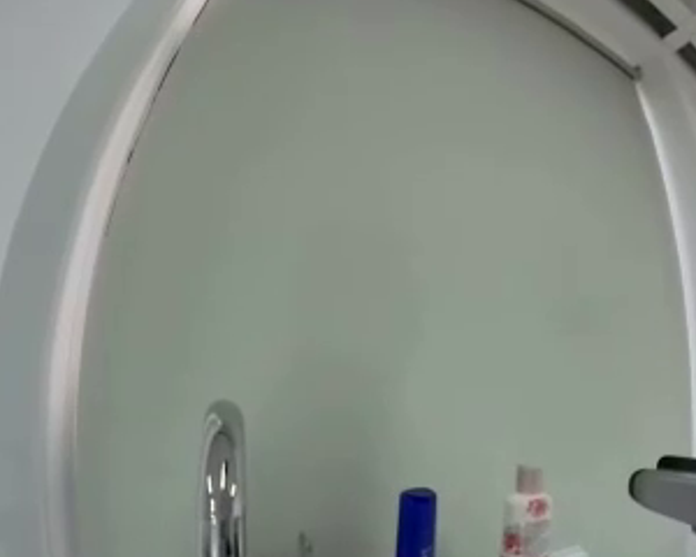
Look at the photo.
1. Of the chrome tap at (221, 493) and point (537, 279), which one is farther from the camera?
Point (537, 279), I'd say.
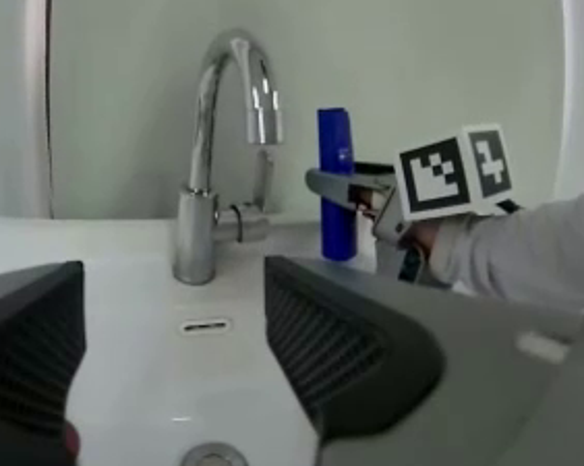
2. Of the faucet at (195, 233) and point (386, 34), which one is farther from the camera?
Point (386, 34), I'd say.
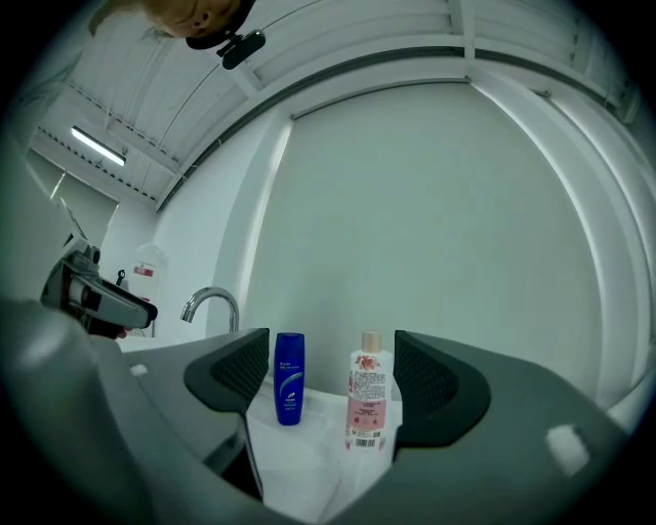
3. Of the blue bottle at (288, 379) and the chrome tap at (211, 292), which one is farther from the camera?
The chrome tap, I'd say.
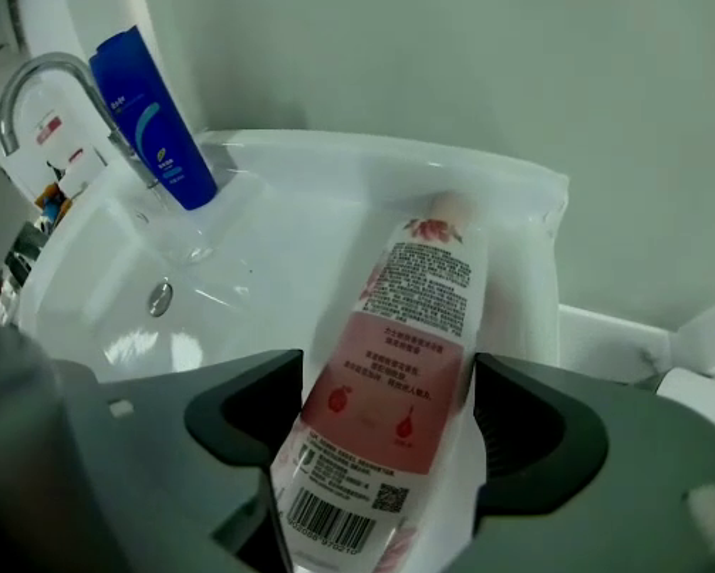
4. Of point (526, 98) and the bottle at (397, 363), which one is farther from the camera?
Point (526, 98), I'd say.
